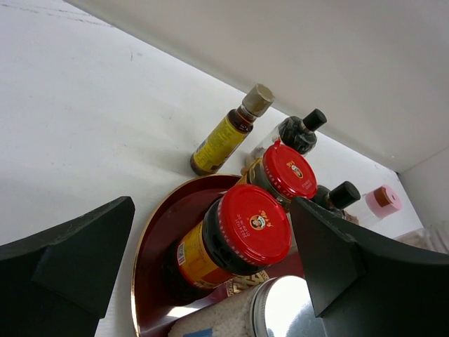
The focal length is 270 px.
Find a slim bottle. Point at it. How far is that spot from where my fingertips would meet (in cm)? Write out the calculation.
Where the fingertips would meet: pixel (210, 203), depth ≈ 14.9 cm
Slim bottle: pixel (211, 154), depth ≈ 36.0 cm
Ahead = object depth - fingertip depth = 36.0 - 14.9 = 21.1 cm
Right of the fingertips ≈ -0.6 cm
Down from the fingertips ≈ -4.0 cm
Straight-line distance = √(ahead² + right² + down²) = √(21.1² + (-0.6)² + (-4.0)²) = 21.5 cm
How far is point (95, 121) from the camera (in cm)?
35.0
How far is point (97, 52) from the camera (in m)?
0.422
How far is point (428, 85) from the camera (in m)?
0.619
